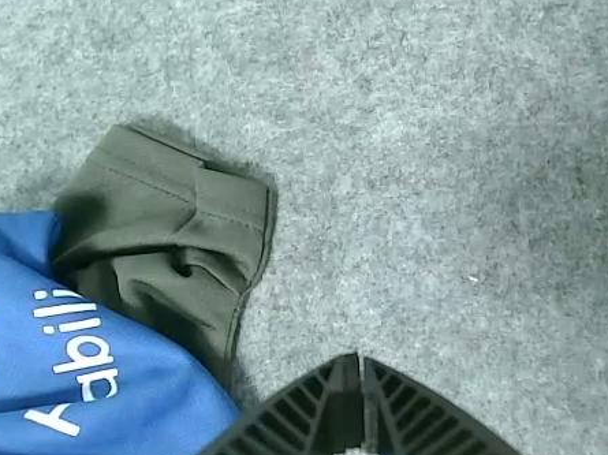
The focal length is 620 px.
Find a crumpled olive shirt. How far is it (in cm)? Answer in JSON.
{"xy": [172, 241], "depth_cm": 22.2}
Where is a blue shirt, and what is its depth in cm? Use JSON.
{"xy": [71, 432], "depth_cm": 20.2}
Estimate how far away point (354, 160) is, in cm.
23.1
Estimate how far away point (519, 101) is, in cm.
22.1
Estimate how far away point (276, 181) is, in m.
0.236
